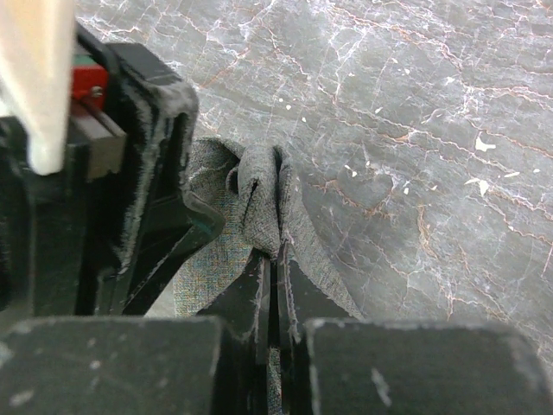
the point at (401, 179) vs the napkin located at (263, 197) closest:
napkin located at (263, 197)
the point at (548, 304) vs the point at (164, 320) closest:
point at (164, 320)
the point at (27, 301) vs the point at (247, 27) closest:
point at (27, 301)
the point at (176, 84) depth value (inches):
3.0
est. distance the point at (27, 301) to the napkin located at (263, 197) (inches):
3.3
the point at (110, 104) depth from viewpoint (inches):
3.0
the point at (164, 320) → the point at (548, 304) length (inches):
8.7
